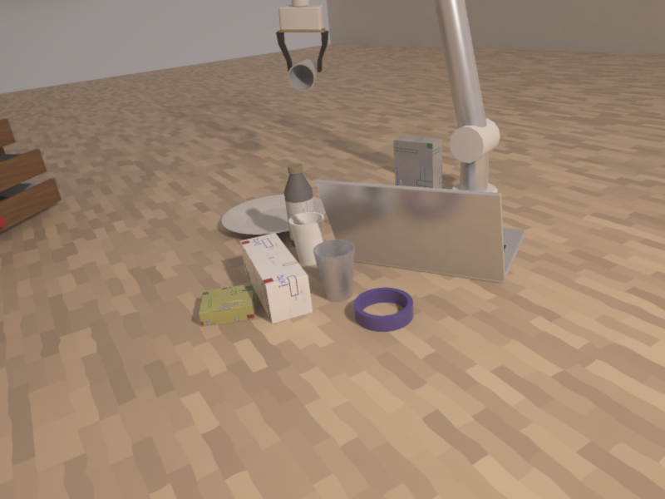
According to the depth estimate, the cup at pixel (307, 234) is 38.8 in from the camera.
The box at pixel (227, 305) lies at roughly 33.8 in from the camera.
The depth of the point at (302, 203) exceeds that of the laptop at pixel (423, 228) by 7.2 in.
